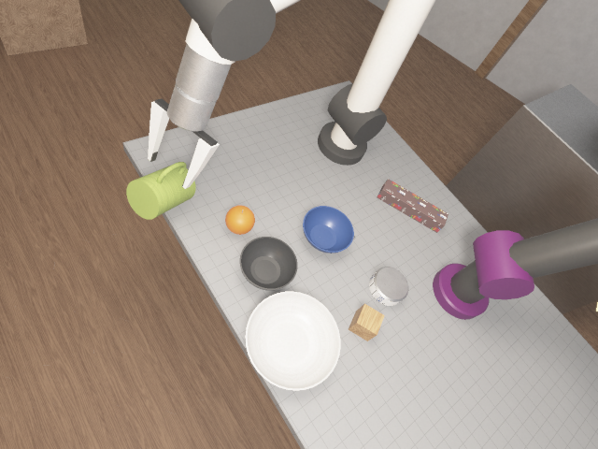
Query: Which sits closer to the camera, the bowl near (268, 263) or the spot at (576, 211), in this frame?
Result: The bowl near (268, 263)
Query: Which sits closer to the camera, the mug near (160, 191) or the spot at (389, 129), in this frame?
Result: The mug near (160, 191)
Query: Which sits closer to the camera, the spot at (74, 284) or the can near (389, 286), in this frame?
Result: The can near (389, 286)
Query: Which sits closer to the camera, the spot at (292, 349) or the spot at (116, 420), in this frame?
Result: The spot at (292, 349)
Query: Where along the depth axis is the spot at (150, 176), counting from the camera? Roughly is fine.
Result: About 0.75 m
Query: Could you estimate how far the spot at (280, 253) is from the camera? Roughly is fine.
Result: About 0.85 m
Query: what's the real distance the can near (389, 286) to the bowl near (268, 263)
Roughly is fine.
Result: About 0.27 m
